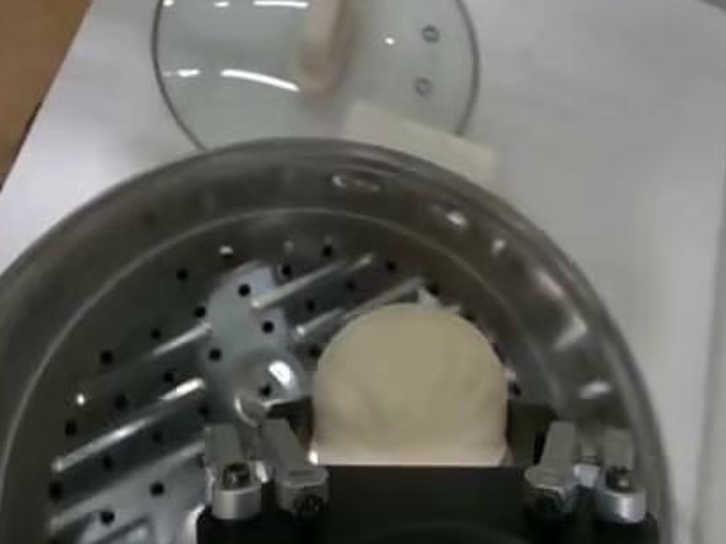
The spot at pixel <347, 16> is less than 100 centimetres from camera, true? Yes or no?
yes
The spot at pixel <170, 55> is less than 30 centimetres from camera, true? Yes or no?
no
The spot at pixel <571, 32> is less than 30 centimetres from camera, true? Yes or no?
no
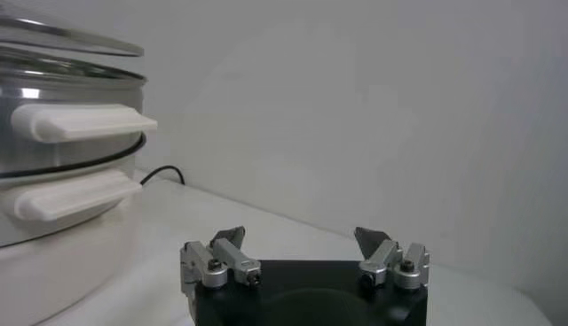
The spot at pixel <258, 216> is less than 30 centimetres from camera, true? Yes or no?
no
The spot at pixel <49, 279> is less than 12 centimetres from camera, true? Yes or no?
no
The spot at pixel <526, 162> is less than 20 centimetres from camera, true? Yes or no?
no
